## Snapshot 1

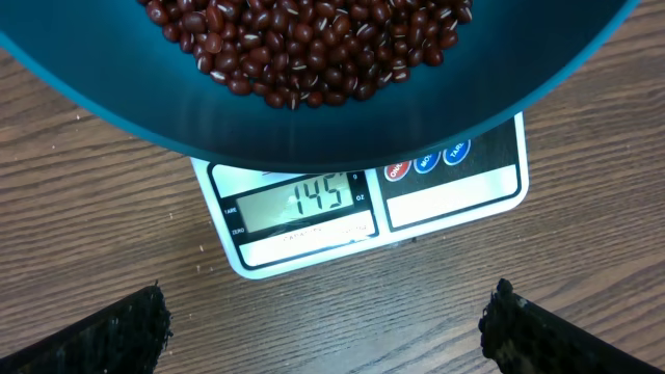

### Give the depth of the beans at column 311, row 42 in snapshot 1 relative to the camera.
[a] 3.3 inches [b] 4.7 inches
[b] 4.7 inches

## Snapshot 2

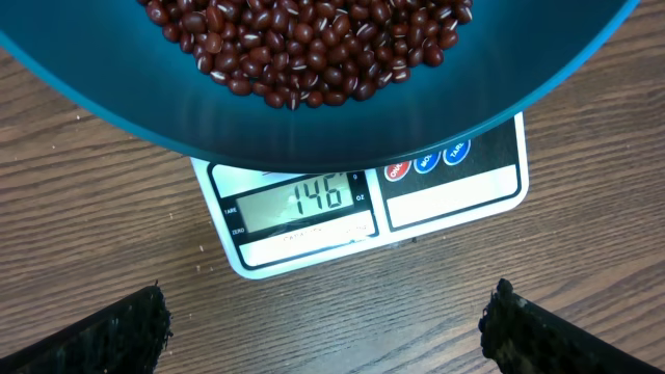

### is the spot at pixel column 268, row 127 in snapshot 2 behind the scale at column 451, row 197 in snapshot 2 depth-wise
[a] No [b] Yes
[a] No

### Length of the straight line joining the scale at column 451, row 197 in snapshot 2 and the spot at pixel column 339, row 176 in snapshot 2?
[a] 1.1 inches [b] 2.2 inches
[b] 2.2 inches

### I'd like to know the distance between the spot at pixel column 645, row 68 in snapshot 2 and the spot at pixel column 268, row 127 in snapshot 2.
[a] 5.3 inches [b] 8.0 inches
[b] 8.0 inches

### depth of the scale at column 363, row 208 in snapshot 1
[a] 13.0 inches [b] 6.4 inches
[b] 6.4 inches

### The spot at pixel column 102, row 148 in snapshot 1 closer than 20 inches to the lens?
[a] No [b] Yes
[b] Yes

